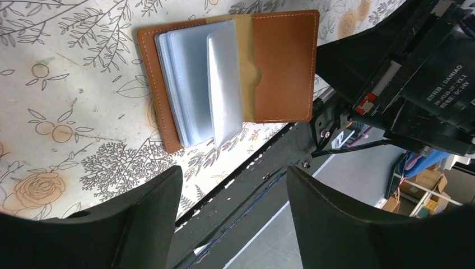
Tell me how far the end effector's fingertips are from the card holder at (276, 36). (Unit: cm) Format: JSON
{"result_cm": 13}

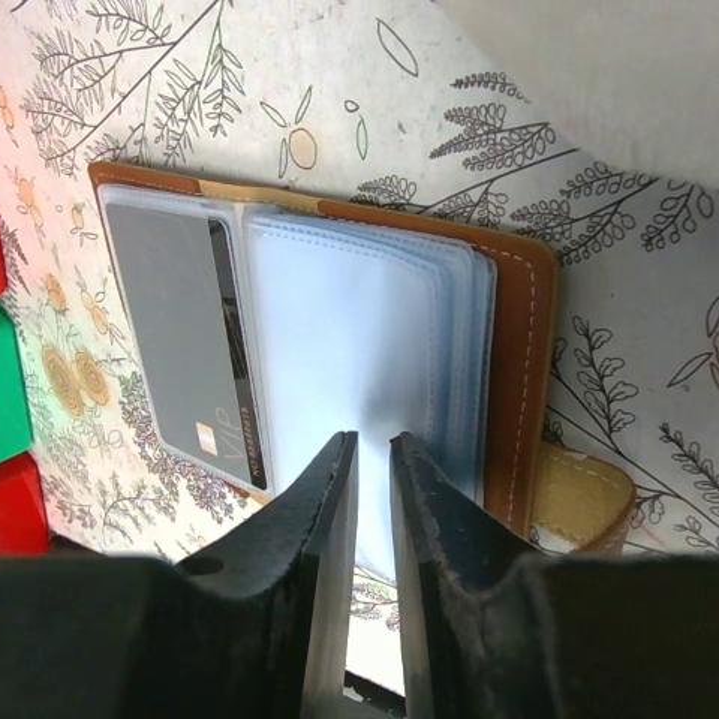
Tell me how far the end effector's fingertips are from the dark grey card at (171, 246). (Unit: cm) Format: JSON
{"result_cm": 8}

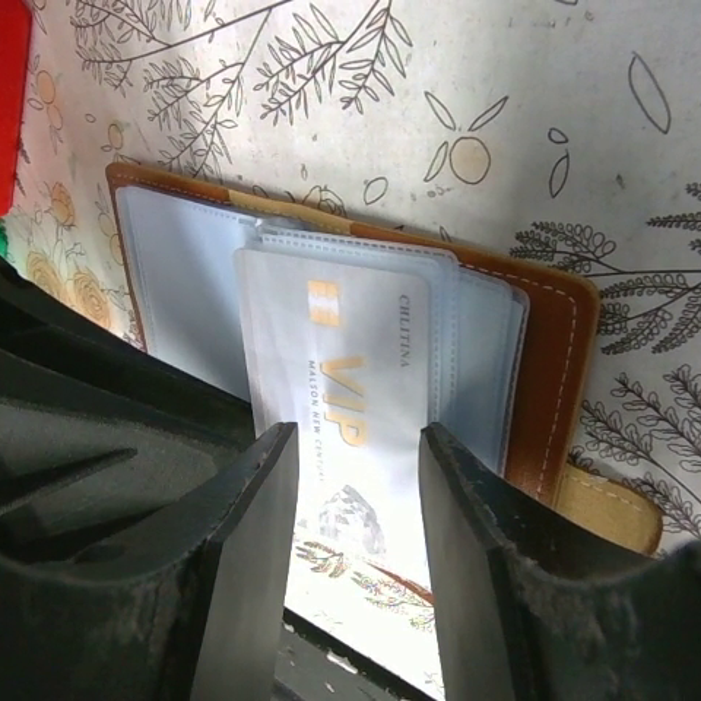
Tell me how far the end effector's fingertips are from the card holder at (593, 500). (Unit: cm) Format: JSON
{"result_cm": 5}

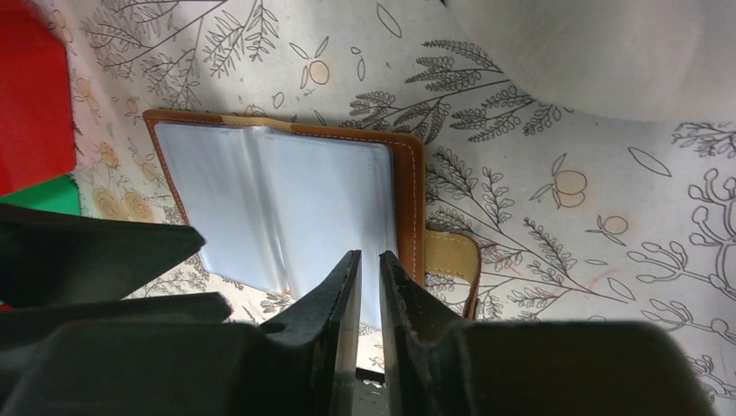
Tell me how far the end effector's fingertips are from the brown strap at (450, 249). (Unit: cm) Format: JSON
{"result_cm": 3}

